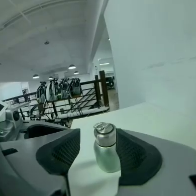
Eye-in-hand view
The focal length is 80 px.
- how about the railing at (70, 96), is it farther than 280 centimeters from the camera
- no
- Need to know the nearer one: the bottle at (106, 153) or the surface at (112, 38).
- the bottle at (106, 153)
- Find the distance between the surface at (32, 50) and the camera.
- about 301.0 centimeters
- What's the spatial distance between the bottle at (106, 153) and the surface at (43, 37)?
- about 455.8 centimeters
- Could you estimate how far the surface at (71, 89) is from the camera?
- about 188.8 centimeters
